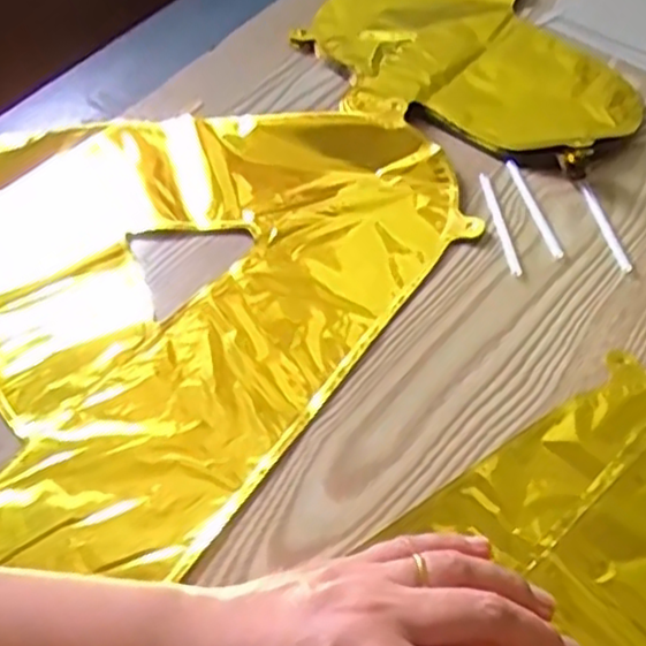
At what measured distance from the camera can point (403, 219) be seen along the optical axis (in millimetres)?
470

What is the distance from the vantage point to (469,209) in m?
0.474

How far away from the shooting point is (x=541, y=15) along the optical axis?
0.608m

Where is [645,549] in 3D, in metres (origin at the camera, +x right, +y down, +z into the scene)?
(0.134, 0.094, 0.333)

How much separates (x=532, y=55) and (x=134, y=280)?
32.6 centimetres

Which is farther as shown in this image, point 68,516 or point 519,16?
point 519,16

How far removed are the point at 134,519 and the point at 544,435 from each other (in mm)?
192

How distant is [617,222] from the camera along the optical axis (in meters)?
0.461

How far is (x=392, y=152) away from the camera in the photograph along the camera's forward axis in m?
0.514

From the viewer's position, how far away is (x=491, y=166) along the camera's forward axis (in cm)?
50.2

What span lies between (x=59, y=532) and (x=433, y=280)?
22.9 centimetres

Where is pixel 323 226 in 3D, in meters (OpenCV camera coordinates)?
(0.000, -0.058, 0.479)

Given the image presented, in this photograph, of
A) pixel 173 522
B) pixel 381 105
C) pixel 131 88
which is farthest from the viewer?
pixel 131 88

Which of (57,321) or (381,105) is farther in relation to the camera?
(381,105)

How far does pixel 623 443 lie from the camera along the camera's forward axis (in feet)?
1.196

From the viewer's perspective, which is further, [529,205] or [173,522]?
[529,205]

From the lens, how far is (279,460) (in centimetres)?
37.6

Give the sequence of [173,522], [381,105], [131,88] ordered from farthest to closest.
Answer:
[131,88]
[381,105]
[173,522]

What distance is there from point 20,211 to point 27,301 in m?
0.083

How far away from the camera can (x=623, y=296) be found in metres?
0.426

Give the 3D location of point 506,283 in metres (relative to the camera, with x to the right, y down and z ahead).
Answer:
(0.100, -0.021, 0.437)

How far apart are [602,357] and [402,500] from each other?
127 mm

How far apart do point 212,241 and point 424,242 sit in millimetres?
126
